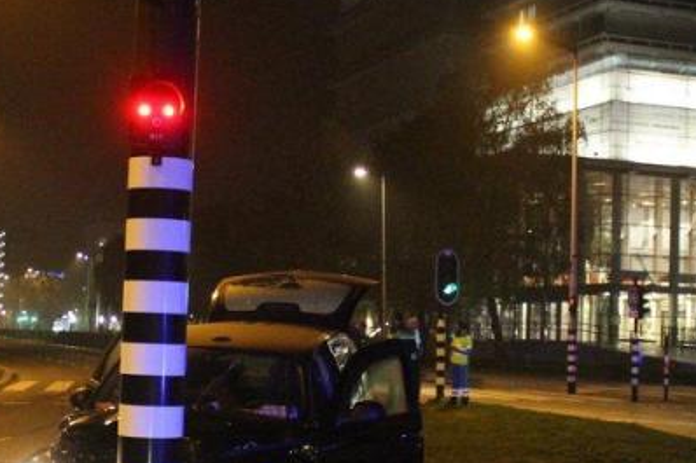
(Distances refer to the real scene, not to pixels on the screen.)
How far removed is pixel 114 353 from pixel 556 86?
6246cm

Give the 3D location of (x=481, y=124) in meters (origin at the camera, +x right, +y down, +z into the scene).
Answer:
(5.31, -4.23, 49.60)

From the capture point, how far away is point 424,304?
4927 centimetres

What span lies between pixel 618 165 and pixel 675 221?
4375mm

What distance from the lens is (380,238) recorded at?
51.4 metres

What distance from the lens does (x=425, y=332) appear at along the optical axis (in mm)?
42302

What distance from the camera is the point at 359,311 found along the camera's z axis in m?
12.7

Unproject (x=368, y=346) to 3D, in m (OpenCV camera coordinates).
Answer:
(0.14, 0.83, 8.76)

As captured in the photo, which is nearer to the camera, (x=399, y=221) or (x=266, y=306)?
(x=266, y=306)

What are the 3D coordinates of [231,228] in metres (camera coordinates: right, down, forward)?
(-6.49, -0.17, 68.07)

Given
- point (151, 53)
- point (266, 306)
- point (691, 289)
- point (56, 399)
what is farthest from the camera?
point (691, 289)

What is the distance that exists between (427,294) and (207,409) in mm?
42223

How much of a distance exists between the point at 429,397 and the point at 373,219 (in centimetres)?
3049

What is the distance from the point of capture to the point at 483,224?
49.1 meters

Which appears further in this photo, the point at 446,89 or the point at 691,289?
the point at 691,289

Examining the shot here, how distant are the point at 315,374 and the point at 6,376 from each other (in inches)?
997

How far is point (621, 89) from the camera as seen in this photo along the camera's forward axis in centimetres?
6691

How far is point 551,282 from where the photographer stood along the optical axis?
49.4 metres

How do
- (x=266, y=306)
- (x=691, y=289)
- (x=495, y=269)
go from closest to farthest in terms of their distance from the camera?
(x=266, y=306)
(x=495, y=269)
(x=691, y=289)

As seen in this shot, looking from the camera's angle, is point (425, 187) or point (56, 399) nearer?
point (56, 399)

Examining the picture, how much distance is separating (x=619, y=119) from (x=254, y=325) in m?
59.8

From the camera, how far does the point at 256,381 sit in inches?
320

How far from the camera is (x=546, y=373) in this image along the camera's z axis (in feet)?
150
